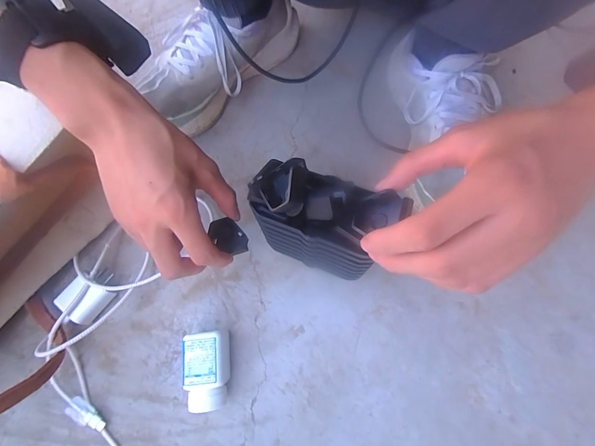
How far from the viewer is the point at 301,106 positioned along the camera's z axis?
426mm

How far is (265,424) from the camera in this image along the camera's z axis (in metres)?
0.304

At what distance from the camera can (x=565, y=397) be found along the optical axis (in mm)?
297

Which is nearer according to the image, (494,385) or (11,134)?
(11,134)

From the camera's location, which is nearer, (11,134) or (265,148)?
(11,134)

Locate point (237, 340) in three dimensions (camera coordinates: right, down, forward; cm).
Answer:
(-6.6, 12.8, 32.8)

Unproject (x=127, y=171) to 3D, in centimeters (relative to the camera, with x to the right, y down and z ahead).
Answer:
(-12.4, -3.8, 21.9)

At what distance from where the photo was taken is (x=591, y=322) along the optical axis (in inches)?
12.50

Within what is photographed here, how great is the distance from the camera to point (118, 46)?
237 mm

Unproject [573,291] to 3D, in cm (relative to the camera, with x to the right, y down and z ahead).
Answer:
(30.4, 7.5, 33.0)

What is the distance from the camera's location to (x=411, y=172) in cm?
19.5

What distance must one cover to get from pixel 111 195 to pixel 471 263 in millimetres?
245

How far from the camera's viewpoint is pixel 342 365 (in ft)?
1.037

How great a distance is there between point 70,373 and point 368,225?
0.348 metres

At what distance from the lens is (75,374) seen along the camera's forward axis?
320 millimetres

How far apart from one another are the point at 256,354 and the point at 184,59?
0.354 meters

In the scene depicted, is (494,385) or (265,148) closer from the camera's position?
(494,385)

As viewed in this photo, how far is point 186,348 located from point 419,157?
0.869 ft

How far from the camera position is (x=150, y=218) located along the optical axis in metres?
0.217

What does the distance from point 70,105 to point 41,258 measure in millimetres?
227

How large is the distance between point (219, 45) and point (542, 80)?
17.05 inches
